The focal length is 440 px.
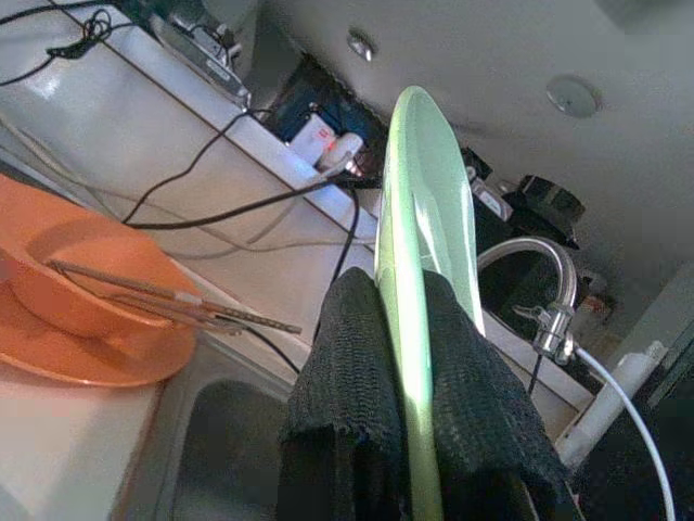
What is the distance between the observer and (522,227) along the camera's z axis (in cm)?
78.5

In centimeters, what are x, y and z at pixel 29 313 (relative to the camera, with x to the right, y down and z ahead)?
(-23.2, 3.4, 31.1)

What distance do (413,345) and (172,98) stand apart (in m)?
0.508

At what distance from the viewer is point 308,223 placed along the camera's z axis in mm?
555

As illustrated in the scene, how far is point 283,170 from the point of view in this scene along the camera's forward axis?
0.524 meters

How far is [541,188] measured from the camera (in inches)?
32.73

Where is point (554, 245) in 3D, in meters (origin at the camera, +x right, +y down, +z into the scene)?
(0.216, -0.020, 0.462)

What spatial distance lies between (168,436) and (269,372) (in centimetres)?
21.9

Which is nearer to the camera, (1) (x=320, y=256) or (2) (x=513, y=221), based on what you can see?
(1) (x=320, y=256)

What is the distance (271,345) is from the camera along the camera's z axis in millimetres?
570

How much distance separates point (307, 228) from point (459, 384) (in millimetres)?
503

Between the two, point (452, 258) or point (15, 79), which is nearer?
point (452, 258)

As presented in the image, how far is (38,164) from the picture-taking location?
45.7 centimetres

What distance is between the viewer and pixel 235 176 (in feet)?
1.692

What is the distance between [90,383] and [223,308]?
11.8cm

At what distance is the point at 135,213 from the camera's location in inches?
19.24

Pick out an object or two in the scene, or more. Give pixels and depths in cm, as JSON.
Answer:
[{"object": "orange plate", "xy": [88, 348], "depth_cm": 32.5}, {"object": "orange bowl", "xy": [64, 281], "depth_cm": 27.8}]

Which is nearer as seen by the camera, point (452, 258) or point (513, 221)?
point (452, 258)
